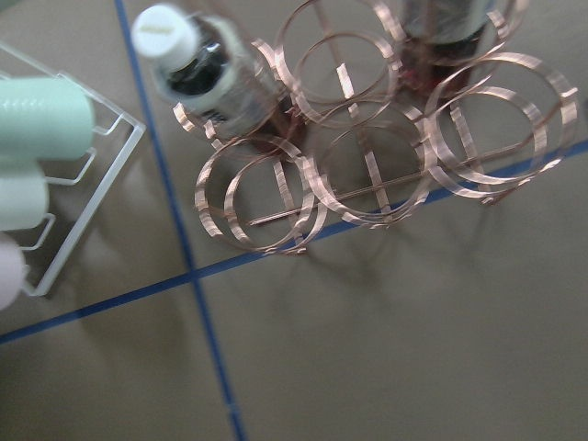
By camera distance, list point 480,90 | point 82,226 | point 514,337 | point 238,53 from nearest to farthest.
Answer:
point 238,53, point 514,337, point 480,90, point 82,226

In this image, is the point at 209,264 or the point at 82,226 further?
the point at 82,226

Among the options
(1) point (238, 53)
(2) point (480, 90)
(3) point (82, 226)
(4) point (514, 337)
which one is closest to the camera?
(1) point (238, 53)

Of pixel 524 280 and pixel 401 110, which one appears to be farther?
pixel 401 110

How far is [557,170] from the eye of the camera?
369 mm

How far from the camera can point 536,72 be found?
380 mm

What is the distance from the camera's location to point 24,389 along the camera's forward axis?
1.562 feet

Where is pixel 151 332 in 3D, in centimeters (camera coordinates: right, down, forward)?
(-14.9, 11.4, 44.6)

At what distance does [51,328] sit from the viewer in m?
0.475

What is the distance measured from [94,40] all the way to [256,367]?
16.39 inches

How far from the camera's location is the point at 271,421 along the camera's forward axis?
0.407 m

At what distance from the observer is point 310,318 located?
40.7 cm

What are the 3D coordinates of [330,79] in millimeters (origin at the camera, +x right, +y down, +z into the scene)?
(36, -143, 426)

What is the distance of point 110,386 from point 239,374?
14.6cm

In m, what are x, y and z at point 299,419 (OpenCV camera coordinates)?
(0.005, 0.184, 0.401)

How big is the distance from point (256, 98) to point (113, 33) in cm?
27.3

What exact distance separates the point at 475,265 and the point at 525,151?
110mm

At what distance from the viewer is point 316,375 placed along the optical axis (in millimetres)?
401

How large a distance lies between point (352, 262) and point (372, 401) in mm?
126

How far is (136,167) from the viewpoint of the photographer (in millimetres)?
469

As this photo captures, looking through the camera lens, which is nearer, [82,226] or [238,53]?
[238,53]

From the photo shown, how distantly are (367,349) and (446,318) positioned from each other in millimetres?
75

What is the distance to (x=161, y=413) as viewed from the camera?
434mm
